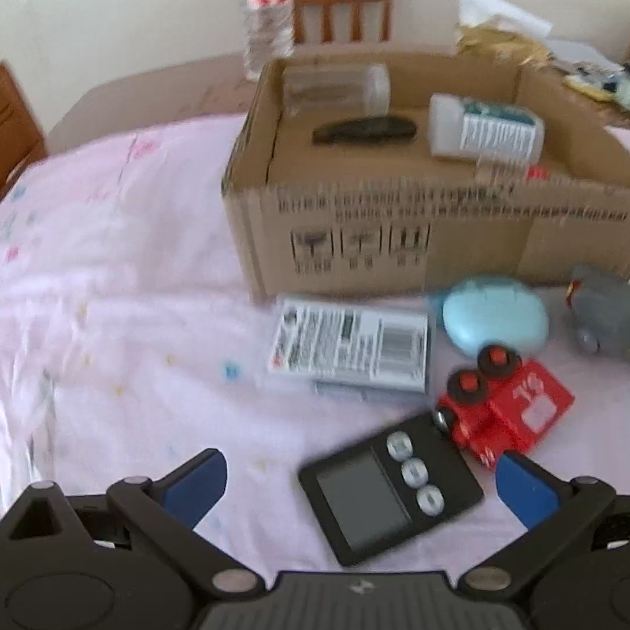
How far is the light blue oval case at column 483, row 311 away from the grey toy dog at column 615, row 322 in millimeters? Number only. 70
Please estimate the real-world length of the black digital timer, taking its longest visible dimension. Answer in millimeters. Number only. 67
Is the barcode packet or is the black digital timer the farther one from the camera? barcode packet
